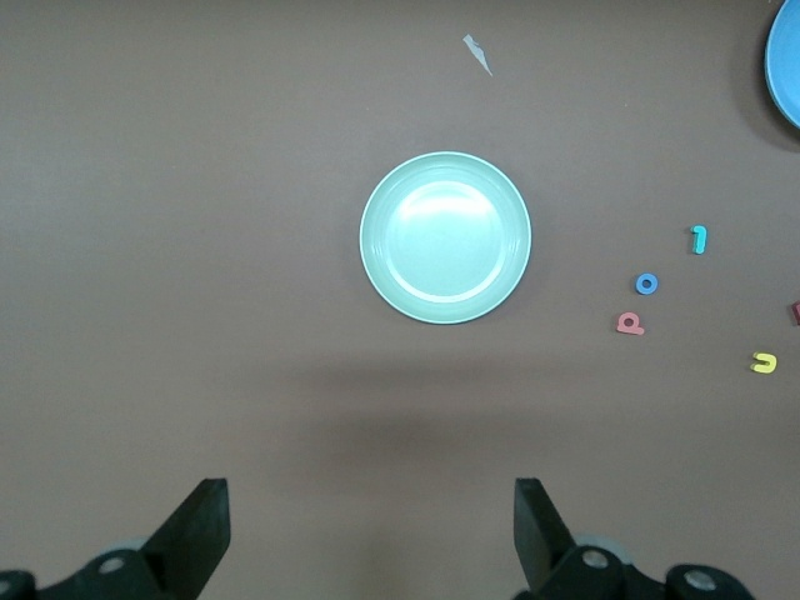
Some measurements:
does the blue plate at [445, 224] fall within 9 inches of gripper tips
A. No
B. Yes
A
